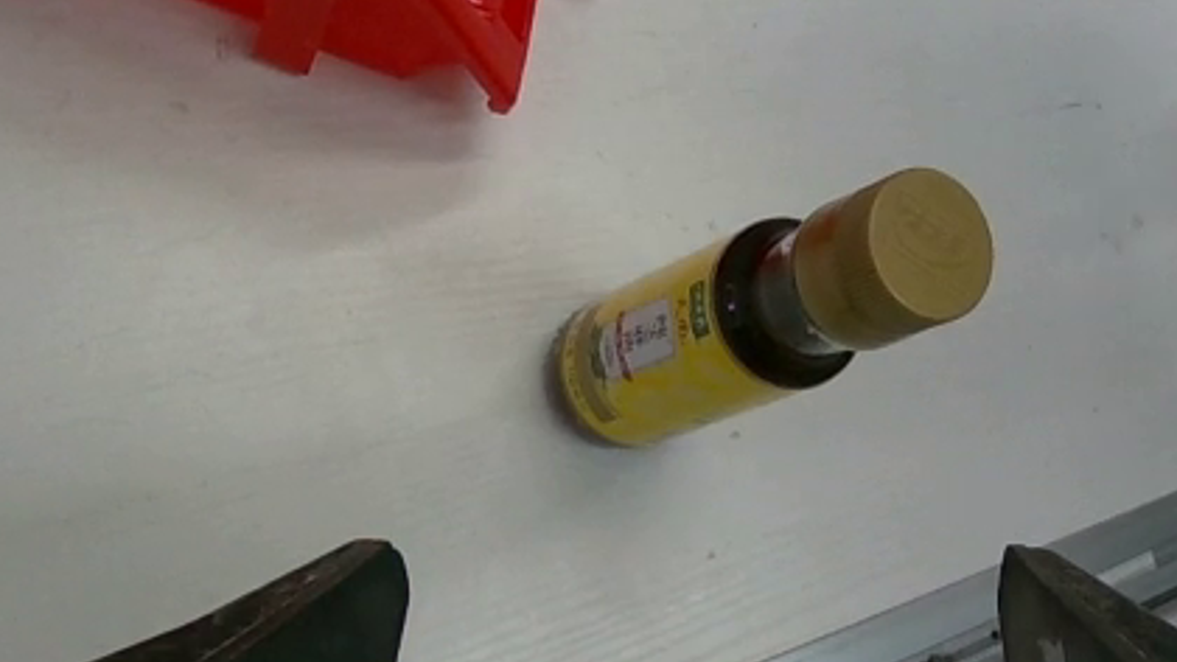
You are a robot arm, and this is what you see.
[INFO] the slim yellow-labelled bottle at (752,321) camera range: 222 mm.
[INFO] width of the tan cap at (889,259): 36 mm.
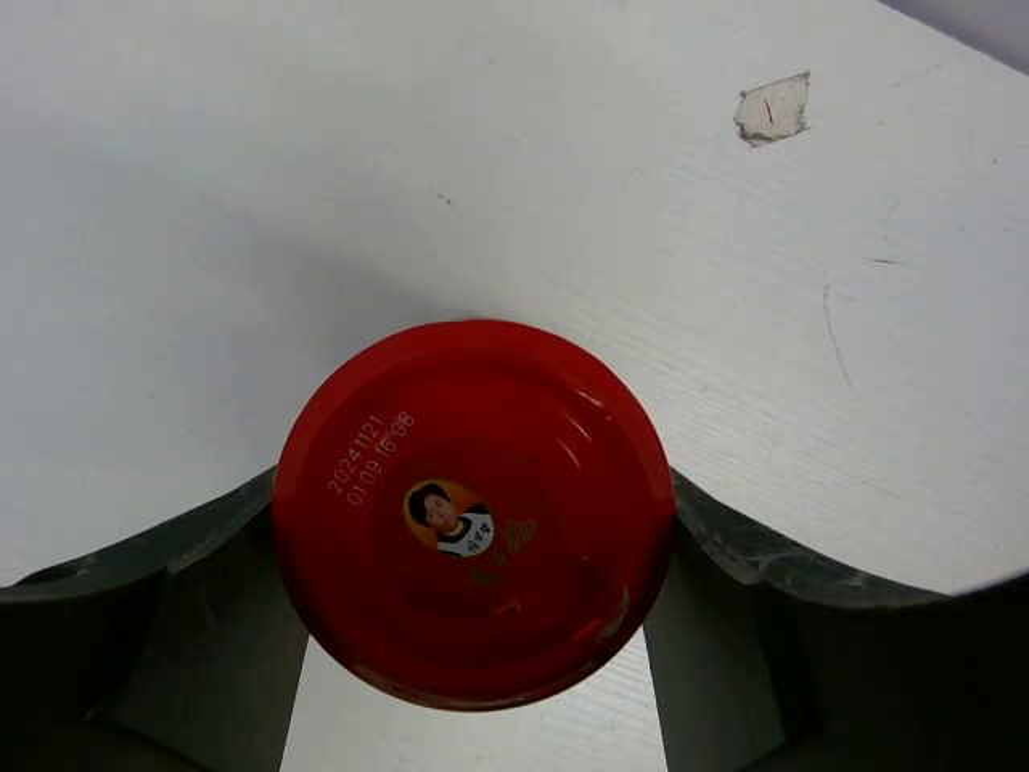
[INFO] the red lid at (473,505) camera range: 108 mm.
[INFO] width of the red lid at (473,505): 67 mm.
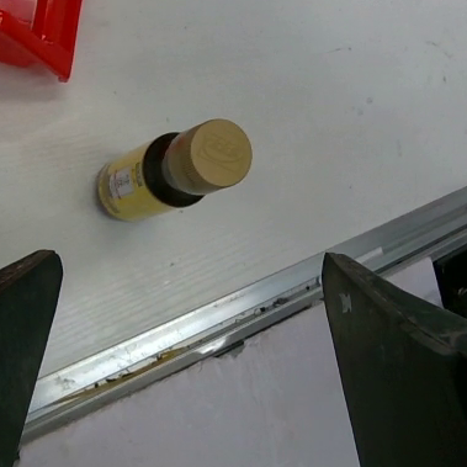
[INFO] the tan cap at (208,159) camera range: 191 mm.
